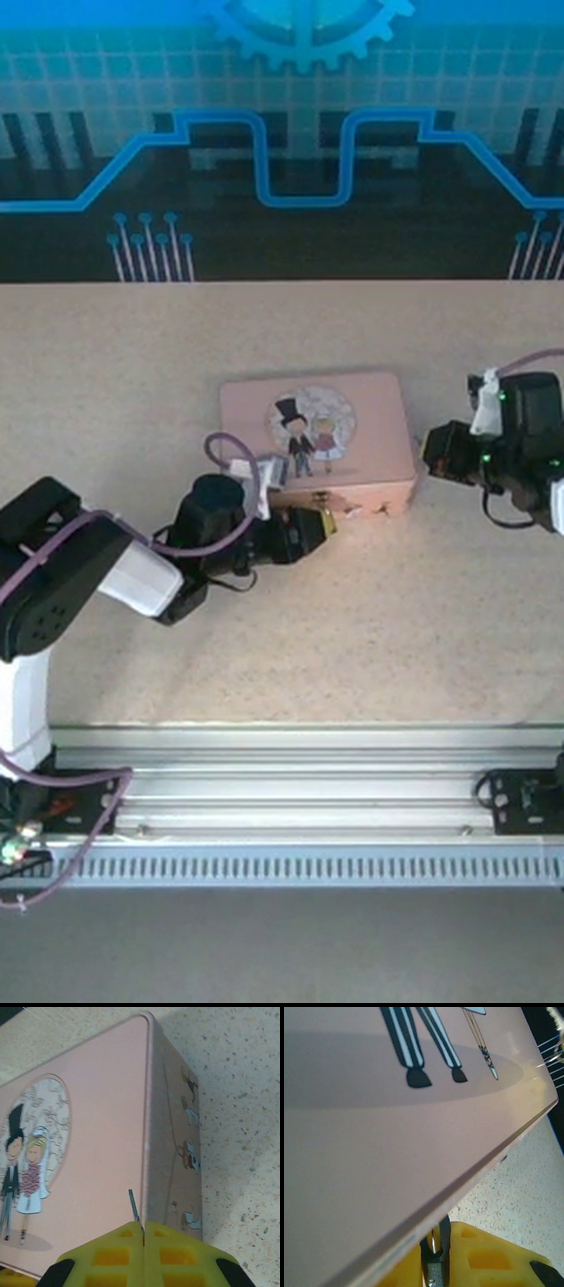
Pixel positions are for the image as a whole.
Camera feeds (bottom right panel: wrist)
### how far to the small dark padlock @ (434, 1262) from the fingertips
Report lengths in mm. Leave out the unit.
26

